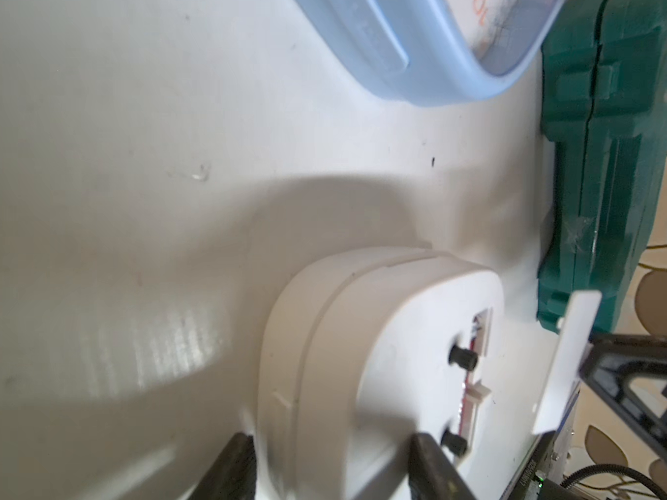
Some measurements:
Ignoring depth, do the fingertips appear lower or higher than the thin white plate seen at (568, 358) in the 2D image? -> lower
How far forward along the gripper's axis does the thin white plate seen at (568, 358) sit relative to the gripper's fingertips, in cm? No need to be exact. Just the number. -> 5
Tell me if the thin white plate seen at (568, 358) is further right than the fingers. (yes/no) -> yes
